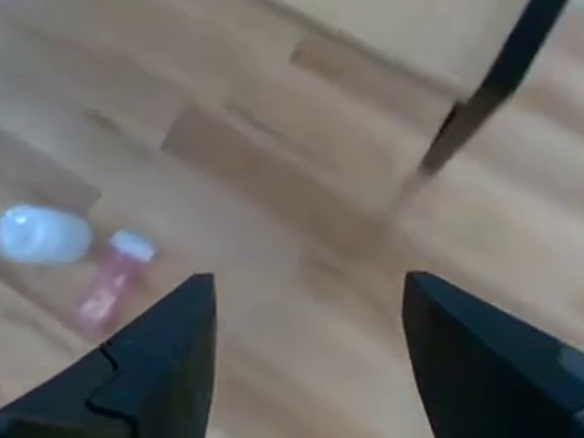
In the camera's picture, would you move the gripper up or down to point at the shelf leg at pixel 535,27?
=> In the picture, up.
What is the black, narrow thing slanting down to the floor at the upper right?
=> It looks like the leg of a piece of furniture.
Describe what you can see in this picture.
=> A blurry view past two dark gripper fingers shows a light wood-plank surface with a whitish bottle-like item and a pinkish-red one with a pale top on the left, and a dark leg beside a pale panel at the upper right.
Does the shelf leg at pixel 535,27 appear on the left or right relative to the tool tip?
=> Easy: right.
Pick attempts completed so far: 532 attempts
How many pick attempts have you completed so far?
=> I have completed 532 pick attempts so far.
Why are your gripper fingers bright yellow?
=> They aren't yellow; the gripper fingers in view are dark, close to black.
